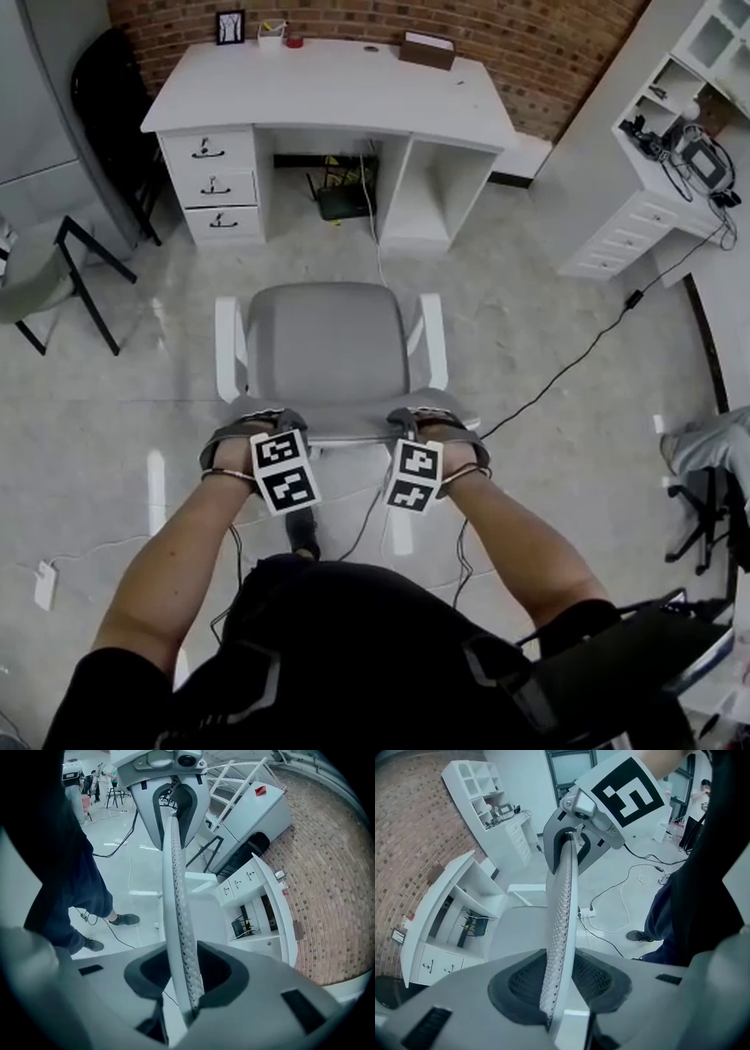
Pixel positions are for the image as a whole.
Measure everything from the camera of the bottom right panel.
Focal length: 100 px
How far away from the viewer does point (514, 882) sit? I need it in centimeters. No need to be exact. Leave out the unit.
138
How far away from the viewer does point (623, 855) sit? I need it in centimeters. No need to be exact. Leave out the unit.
140
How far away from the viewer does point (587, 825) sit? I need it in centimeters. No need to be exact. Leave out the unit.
11
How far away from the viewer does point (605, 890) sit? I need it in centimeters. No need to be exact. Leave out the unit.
108
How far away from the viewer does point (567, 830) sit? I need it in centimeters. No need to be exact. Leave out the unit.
13
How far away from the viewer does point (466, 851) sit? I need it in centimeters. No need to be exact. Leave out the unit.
99
